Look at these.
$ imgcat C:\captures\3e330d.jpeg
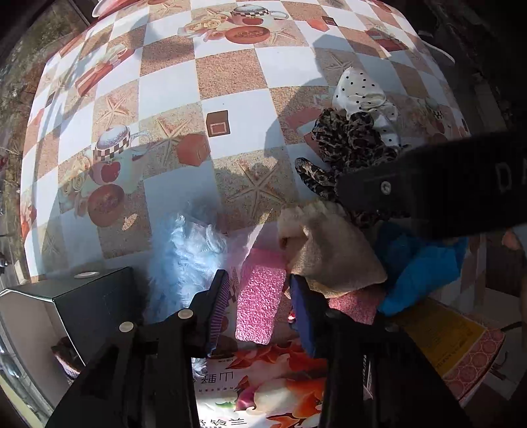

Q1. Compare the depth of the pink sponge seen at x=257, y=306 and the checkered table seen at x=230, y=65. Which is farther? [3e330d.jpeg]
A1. the checkered table

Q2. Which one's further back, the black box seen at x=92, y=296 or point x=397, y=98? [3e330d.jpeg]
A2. point x=397, y=98

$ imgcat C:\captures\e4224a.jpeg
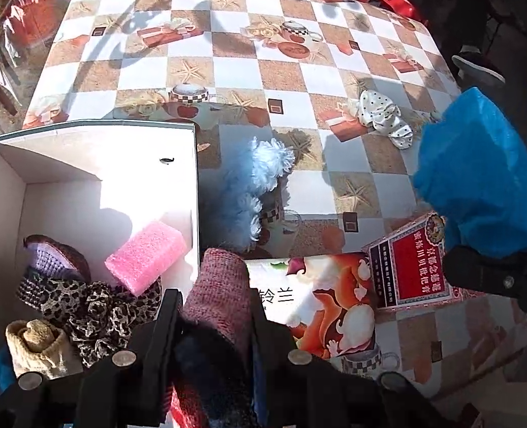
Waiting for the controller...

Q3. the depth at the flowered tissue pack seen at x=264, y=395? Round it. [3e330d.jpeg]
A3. 0.11 m

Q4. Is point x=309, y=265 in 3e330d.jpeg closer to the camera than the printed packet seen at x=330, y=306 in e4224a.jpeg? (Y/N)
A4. Y

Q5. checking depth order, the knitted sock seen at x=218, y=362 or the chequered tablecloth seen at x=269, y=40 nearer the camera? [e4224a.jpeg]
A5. the knitted sock

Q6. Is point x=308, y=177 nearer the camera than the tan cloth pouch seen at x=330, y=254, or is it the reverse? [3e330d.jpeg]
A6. the tan cloth pouch seen at x=330, y=254

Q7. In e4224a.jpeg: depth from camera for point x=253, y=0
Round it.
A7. 0.48 m

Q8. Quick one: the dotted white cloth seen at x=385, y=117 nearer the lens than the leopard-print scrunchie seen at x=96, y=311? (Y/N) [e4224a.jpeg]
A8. N

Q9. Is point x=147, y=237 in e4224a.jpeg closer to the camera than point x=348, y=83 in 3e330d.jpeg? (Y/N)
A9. N

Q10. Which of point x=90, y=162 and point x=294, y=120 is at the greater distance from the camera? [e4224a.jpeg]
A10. point x=294, y=120

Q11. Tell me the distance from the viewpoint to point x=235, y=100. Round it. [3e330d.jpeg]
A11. 0.16 m

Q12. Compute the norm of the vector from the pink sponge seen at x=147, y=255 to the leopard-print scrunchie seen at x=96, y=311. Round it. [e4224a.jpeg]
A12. 0.07 m

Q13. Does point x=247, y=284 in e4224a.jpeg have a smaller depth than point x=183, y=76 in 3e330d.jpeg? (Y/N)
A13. Y

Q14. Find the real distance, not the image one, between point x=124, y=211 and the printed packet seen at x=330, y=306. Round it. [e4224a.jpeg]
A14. 0.22 m

